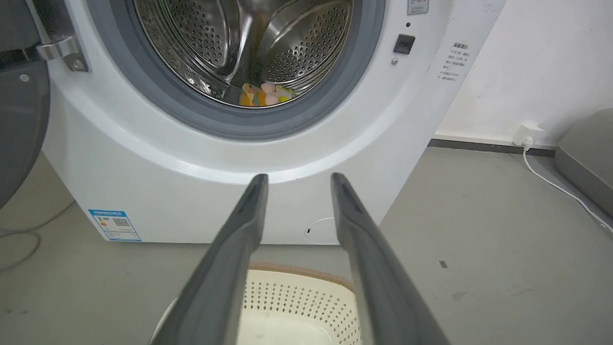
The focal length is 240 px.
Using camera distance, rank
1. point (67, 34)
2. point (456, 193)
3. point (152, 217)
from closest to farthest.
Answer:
point (67, 34) < point (152, 217) < point (456, 193)

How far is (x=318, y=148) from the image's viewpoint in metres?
0.397

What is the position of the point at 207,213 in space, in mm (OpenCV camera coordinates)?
(-191, 93, 459)

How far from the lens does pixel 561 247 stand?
0.702 metres

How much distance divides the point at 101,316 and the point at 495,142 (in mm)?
1454

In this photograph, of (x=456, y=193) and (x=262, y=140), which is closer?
(x=262, y=140)

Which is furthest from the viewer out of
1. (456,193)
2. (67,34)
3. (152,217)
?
(456,193)

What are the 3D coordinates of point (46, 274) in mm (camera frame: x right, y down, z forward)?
(-544, 227, 459)

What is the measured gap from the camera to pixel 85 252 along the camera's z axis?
506 mm

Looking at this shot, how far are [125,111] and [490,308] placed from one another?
0.844 meters

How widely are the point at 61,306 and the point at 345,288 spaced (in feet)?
1.789

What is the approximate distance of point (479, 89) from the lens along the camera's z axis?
34.90 inches

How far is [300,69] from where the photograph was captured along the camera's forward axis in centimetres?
40.9

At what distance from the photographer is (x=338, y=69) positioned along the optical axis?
1.083 feet

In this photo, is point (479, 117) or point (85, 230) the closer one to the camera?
point (85, 230)

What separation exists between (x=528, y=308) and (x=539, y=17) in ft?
2.984

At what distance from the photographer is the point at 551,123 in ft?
3.323

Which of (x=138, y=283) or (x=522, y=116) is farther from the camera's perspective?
(x=522, y=116)

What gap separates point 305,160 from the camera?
1.348 feet

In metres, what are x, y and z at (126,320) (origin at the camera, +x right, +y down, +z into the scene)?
(-0.336, 0.292, 0.424)

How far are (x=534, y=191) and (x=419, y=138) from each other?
914mm

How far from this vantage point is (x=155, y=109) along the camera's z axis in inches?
13.22

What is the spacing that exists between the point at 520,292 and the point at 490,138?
0.709 m
